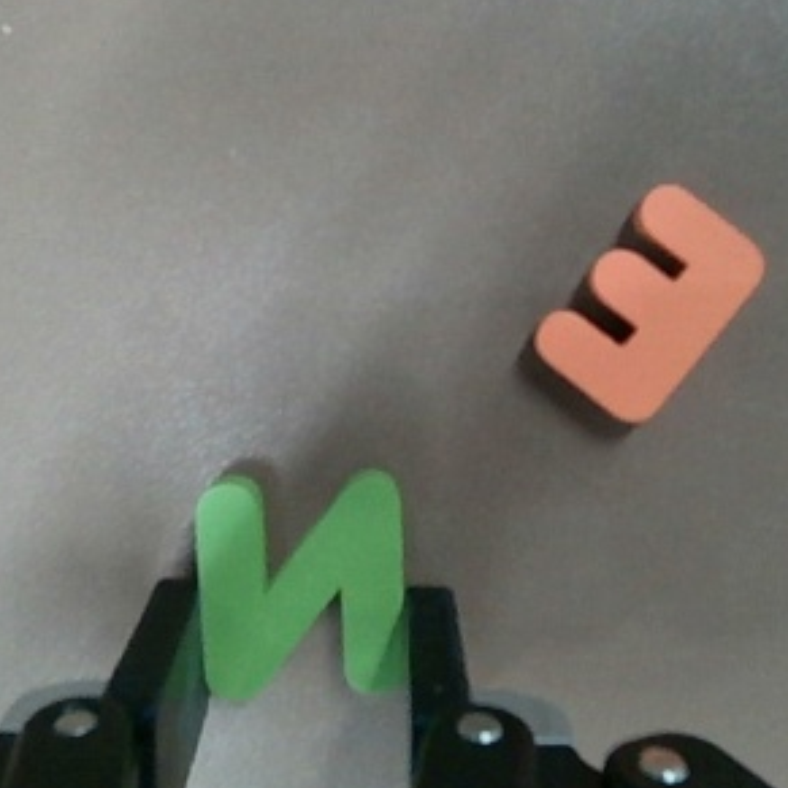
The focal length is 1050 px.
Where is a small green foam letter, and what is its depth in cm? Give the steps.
Pixel: (345, 561)
Endpoints: (203, 590), (403, 582)
Size in pixels = sqrt((403 - 203)^2 + (590 - 582)^2) = 200 px
Physical size: about 3.0 cm
Depth = focal length * physical size / size in pixels = 1050 * 3.0 / 200 = 15.8 cm
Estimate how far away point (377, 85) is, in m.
0.16
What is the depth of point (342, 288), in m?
0.16
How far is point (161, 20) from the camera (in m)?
0.16
